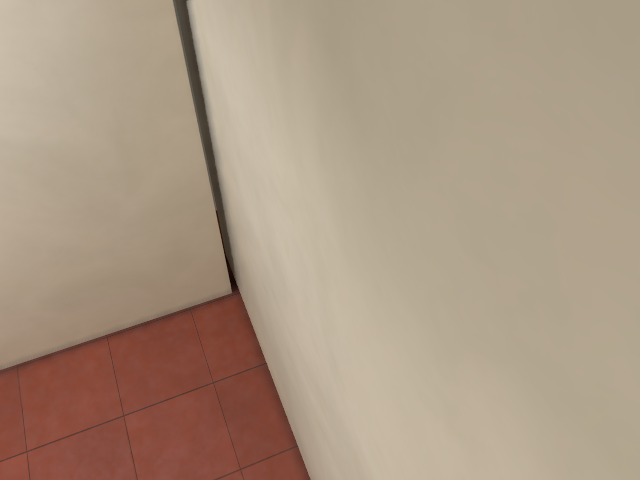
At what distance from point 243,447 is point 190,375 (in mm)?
339

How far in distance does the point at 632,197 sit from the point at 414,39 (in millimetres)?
186

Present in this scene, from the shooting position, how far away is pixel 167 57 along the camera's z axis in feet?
4.385

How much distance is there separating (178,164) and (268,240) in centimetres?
57.3

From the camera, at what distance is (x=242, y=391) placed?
6.763 ft

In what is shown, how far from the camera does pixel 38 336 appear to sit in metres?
2.010

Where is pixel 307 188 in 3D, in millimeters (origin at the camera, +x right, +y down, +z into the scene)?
(-17, -69, 743)

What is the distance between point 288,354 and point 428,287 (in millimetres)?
1028

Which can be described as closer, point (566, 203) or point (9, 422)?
point (566, 203)

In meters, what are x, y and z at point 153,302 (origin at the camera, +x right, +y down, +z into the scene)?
(-0.635, 0.238, 2.127)

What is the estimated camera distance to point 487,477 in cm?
46.9

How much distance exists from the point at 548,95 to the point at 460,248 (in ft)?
0.487

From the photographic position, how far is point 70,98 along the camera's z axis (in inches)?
52.01

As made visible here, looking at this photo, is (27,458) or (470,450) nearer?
(470,450)

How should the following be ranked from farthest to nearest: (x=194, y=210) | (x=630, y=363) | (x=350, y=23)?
(x=194, y=210) > (x=350, y=23) > (x=630, y=363)

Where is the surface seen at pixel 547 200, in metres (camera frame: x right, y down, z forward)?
(0.117, -0.020, 0.288)

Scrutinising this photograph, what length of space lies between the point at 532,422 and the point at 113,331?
80.75 inches

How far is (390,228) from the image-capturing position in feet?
1.659

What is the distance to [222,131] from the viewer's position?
4.413 feet

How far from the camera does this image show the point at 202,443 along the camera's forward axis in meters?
1.951

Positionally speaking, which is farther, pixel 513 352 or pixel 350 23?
pixel 350 23

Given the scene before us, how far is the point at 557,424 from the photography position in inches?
13.50

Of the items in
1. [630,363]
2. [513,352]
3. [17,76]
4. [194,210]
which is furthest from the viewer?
[194,210]
